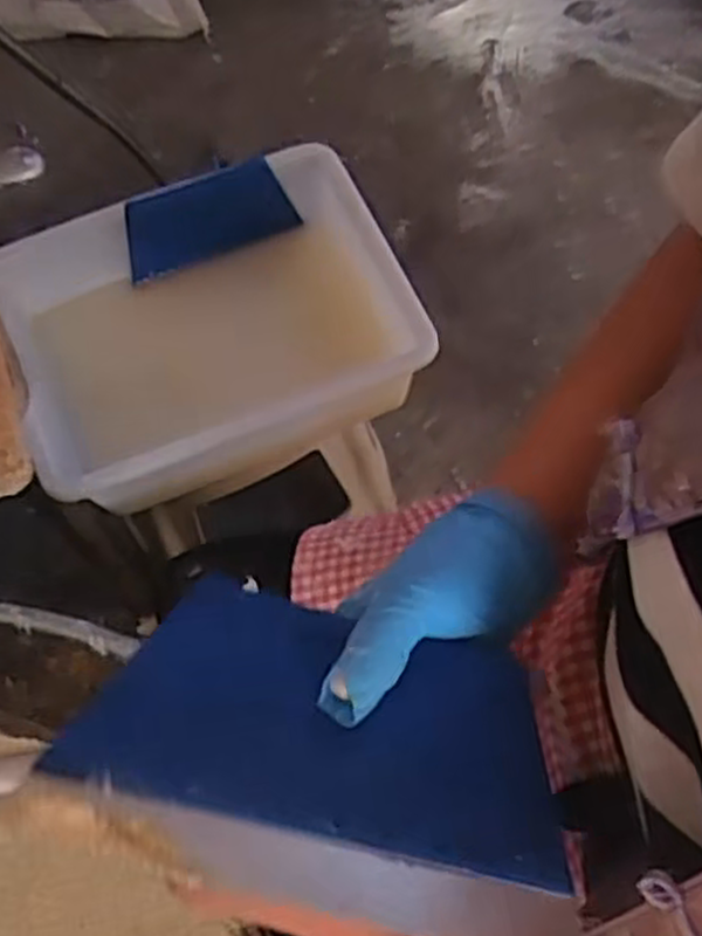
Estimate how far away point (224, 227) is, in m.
0.890
